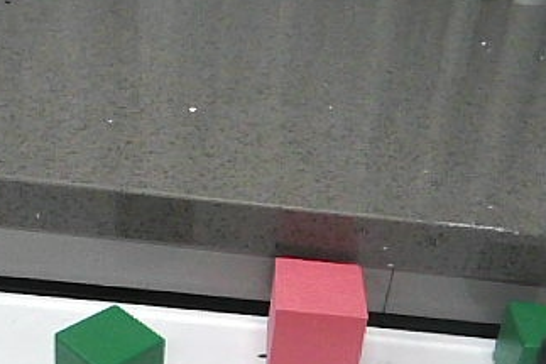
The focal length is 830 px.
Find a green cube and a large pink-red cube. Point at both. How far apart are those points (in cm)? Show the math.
Green cube: pixel (107, 352), depth: about 48.2 cm
Large pink-red cube: pixel (318, 319), depth: about 52.0 cm
Difference in the image plane: about 12.7 cm
Depth difference = 52.0 - 48.2 = 3.8 cm
Straight-line distance = sqrt(difference in the image plane^2 + depth difference^2) = sqrt(12.7^2 + 3.8^2) = 13.3 cm
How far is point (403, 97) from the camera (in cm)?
76.8
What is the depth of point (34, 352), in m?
0.551
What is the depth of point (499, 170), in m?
0.651
